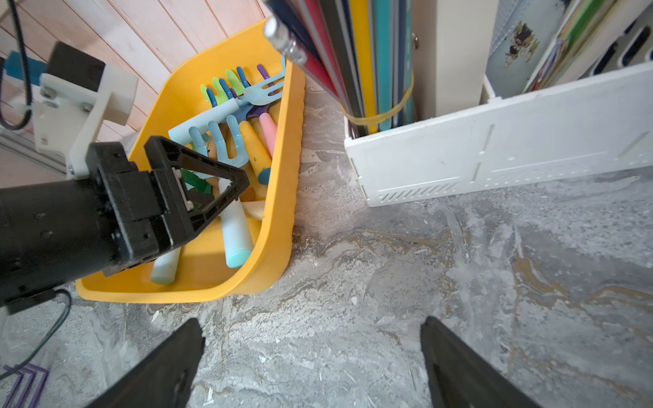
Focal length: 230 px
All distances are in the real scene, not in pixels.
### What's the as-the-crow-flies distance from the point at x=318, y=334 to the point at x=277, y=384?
Roughly 5.0 centimeters.

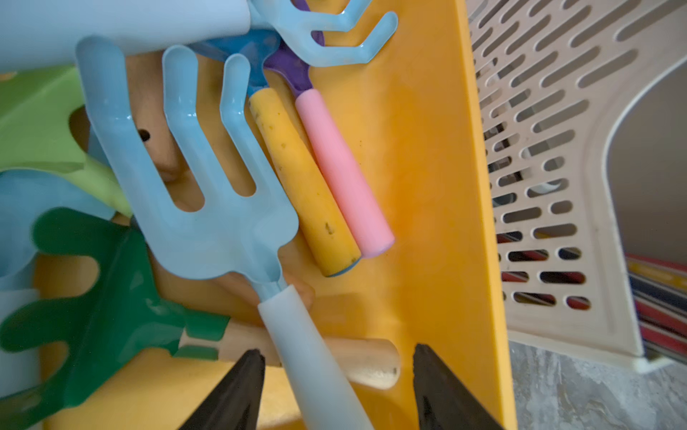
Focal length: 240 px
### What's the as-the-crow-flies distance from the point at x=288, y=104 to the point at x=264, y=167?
Roughly 5.6 centimeters.

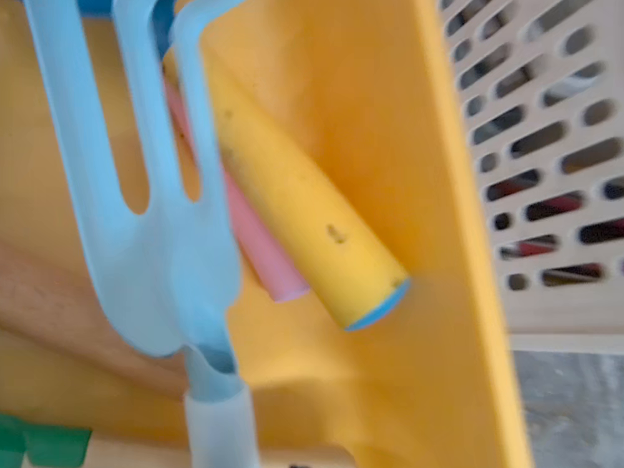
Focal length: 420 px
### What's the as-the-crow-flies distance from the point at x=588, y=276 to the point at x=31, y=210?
Roughly 19.0 centimeters.

